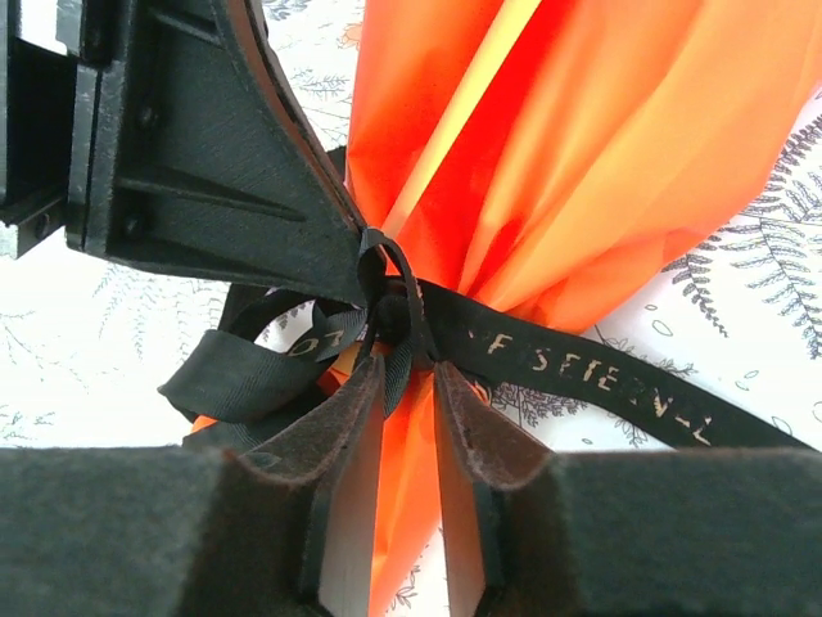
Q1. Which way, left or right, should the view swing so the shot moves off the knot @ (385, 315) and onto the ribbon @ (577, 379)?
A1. Right

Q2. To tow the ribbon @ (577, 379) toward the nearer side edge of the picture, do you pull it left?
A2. No

